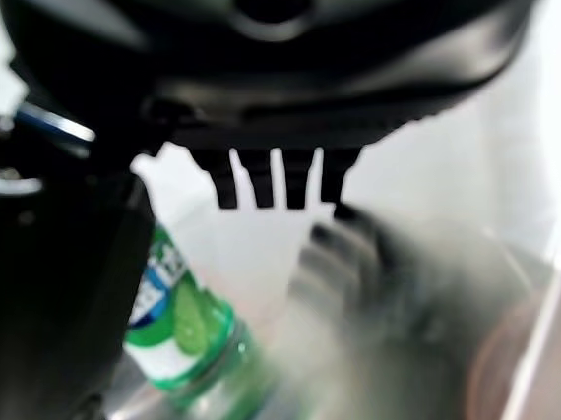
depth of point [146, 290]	11 cm
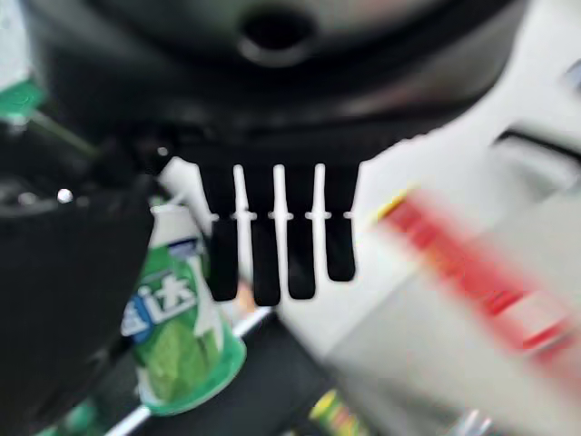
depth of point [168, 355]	10 cm
